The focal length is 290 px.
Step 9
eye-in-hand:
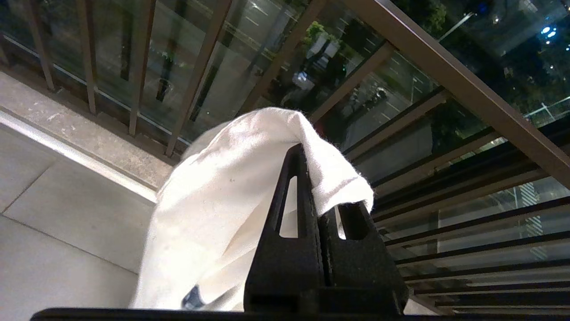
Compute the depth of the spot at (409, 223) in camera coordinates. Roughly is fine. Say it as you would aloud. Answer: eight hundred seventy-seven millimetres
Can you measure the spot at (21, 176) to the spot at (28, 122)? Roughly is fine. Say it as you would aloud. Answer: two hundred ninety-nine millimetres
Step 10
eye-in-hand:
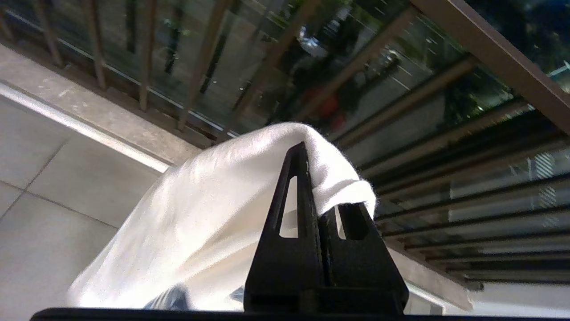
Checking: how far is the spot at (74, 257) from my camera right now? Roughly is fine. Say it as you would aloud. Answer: one thousand thirty-four millimetres
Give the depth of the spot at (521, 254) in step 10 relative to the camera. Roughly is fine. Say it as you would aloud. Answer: nine hundred ninety-one millimetres
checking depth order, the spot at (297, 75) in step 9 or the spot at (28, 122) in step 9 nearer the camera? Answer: the spot at (297, 75) in step 9
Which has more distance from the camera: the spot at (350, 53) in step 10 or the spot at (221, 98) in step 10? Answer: the spot at (221, 98) in step 10
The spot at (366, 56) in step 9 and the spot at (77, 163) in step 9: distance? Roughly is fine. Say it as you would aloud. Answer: one thousand one hundred eighty-nine millimetres
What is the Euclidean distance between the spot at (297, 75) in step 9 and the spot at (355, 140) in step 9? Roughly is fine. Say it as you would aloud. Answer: two hundred fourteen millimetres
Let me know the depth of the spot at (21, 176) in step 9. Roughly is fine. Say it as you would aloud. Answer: one thousand sixty-six millimetres
